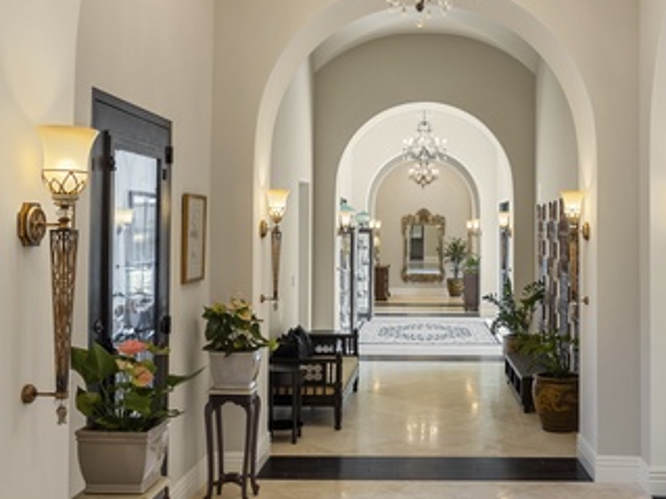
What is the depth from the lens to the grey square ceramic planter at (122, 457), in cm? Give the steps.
Opposite edges: (77, 457), (165, 457)
Actual span parallel to the image plane ≈ 35.7 cm
Span in the image = 165 - 77 = 88 px
Focal length ≈ 840 px
Distance = focal length × actual span / span in the image = 840 × 35.7 / 88 = 340.8 cm
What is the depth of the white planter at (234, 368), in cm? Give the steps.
Opposite edges: (208, 369), (260, 369)
Actual span parallel to the image plane ≈ 36.1 cm
Span in the image = 260 - 208 = 52 px
Distance = focal length × actual span / span in the image = 840 × 36.1 / 52 = 583.2 cm
